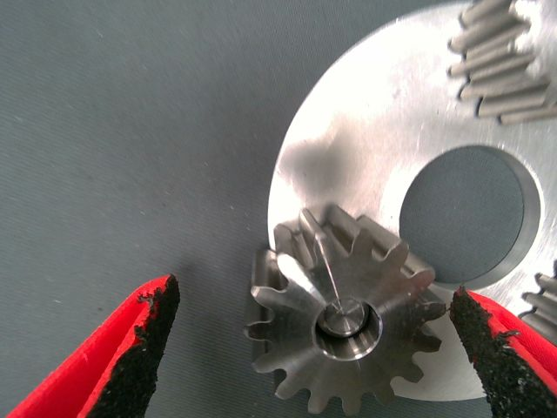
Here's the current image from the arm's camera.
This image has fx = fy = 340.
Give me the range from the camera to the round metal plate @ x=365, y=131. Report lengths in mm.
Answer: 106
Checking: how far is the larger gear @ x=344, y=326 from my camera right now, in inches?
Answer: 3.5
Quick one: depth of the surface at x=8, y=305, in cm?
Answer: 11.3
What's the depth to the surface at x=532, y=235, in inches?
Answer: 4.8
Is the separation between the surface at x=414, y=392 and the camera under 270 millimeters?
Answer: Yes
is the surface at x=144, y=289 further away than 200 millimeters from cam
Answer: No
